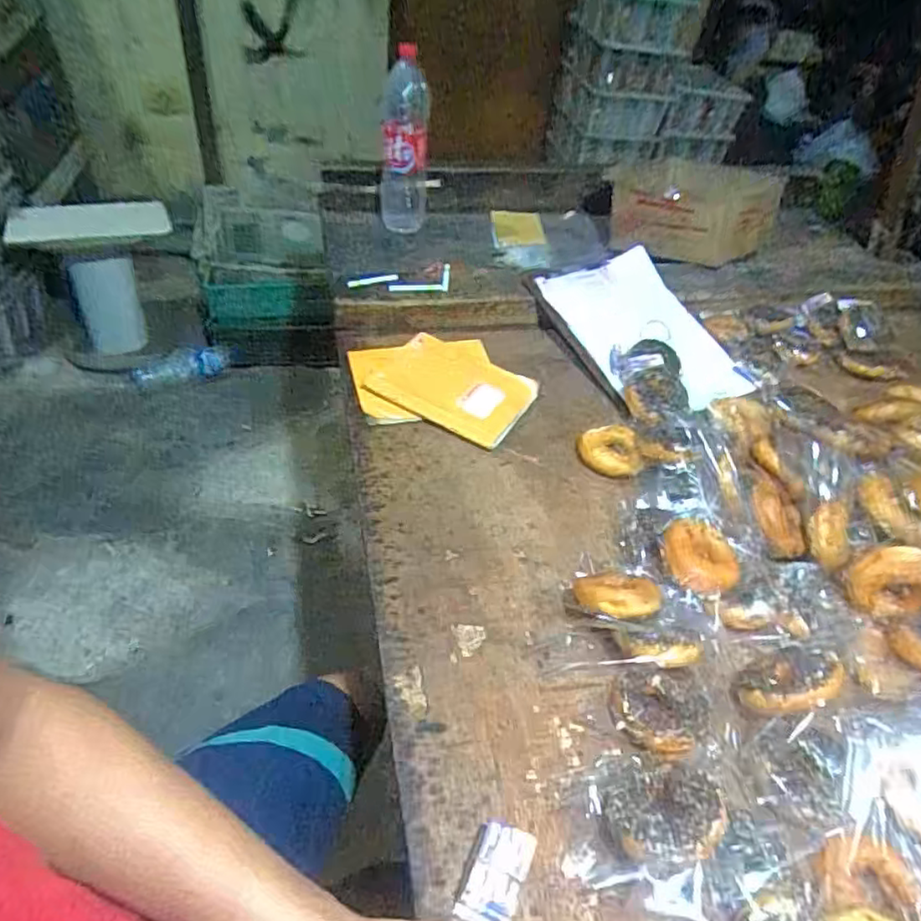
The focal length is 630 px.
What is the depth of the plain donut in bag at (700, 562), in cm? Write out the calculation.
Endpoints: (661, 557), (736, 557)
True span ≈ 8.0 cm
Span in the image = 736 − 661 = 75 px
Distance from the camera = focal length × true span ÷ span in the image = 630 × 8.0 ÷ 75 = 67.2 cm
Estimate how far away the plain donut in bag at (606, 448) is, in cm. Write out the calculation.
Endpoints: (576, 451), (640, 451)
True span ≈ 8.5 cm
Span in the image = 640 − 576 = 64 px
Distance from the camera = focal length × true span ÷ span in the image = 630 × 8.5 ÷ 64 = 83.7 cm
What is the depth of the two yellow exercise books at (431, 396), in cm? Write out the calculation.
Endpoints: (347, 353), (536, 398)
True span ≈ 28.4 cm
Span in the image = √((536 − 347)² + (398 − 353)²) = 194 px
Distance from the camera = focal length × true span ÷ span in the image = 630 × 28.4 ÷ 194 = 92.2 cm
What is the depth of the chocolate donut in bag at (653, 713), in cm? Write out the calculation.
Endpoints: (609, 711), (709, 711)
True span ≈ 9.1 cm
Span in the image = 709 − 609 = 100 px
Distance from the camera = focal length × true span ÷ span in the image = 630 × 9.1 ÷ 100 = 57.3 cm
